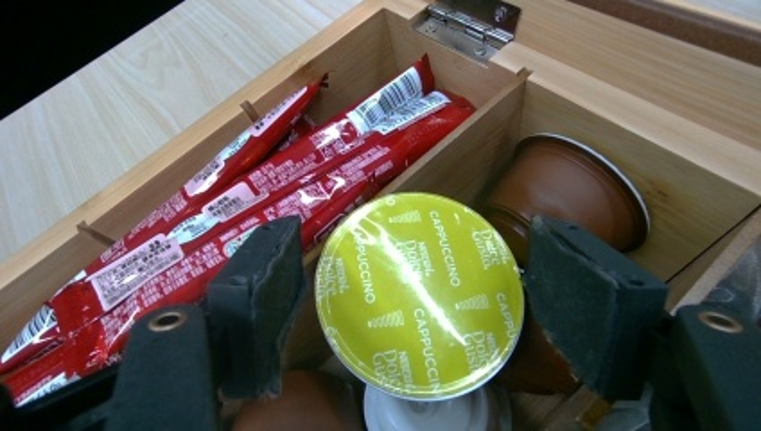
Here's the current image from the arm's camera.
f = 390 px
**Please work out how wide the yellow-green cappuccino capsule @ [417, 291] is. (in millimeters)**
47 mm

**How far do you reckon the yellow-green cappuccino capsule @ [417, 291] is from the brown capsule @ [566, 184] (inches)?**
2.4 in

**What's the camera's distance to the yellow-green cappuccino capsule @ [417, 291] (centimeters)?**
9.6 cm

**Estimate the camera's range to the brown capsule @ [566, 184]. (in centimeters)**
12.1 cm

